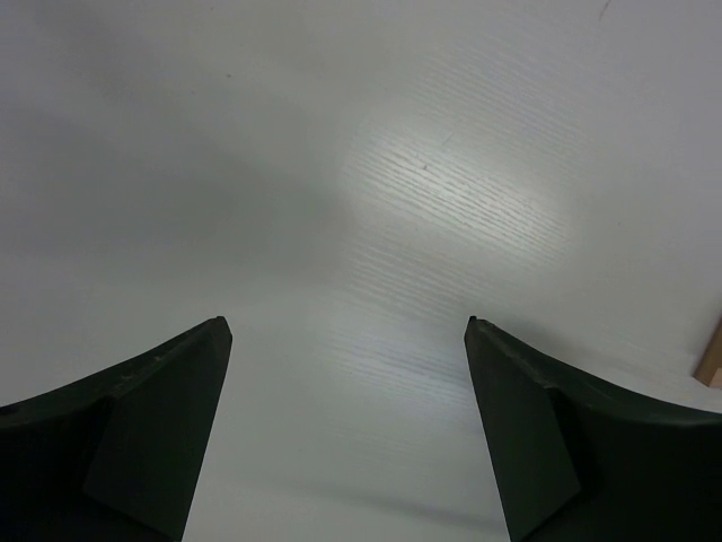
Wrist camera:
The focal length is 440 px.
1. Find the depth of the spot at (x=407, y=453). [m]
I'd say 0.327 metres.
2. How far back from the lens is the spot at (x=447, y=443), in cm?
32.9 centimetres.
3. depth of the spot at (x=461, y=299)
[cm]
Maybe 29.3 centimetres.
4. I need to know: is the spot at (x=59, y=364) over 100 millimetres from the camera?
yes
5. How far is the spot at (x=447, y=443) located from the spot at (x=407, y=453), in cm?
Estimated: 3.1 centimetres.
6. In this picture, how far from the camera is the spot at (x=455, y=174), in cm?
26.5 centimetres or so.
